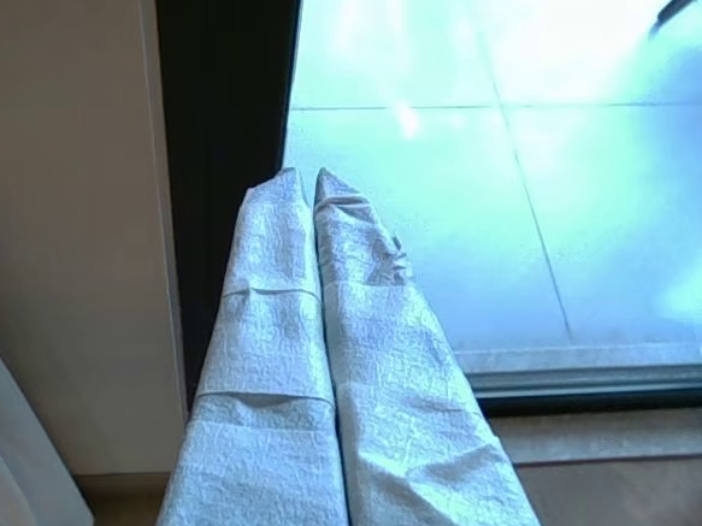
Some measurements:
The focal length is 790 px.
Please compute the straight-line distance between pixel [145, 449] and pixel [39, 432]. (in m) 0.269 meters
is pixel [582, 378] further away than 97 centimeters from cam yes
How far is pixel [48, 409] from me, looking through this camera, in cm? 89.9 centimeters
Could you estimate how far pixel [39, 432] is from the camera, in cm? 81.8 centimeters
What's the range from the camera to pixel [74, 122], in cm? 50.8 centimeters
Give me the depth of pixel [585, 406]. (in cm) 146.3 centimeters
